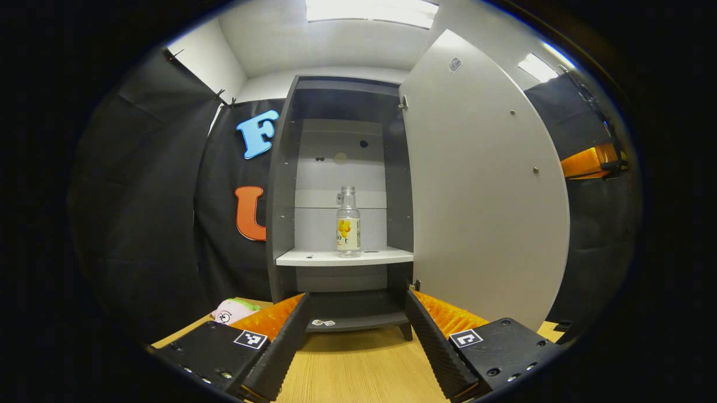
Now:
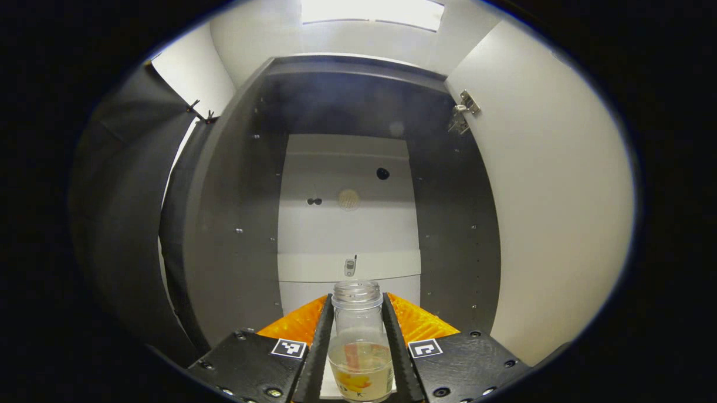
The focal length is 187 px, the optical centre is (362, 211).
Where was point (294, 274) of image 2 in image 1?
[304, 203]
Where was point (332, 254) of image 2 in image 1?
[329, 190]
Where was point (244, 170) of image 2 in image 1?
[288, 139]
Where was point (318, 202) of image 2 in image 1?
[322, 159]
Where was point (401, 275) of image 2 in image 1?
[374, 207]
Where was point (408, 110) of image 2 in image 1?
[378, 106]
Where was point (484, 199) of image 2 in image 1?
[408, 154]
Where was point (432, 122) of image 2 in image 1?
[393, 112]
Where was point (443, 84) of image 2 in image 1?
[397, 90]
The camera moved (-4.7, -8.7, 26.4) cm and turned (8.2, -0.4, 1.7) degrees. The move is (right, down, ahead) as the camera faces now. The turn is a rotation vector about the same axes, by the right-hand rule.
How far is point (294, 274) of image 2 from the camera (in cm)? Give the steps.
In image 1: (304, 203)
Lens distortion: too large to triangulate
Depth by eye: about 34.4 cm
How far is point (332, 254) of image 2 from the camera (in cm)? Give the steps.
In image 1: (329, 190)
Lens distortion: too large to triangulate
Depth by eye: about 37.0 cm
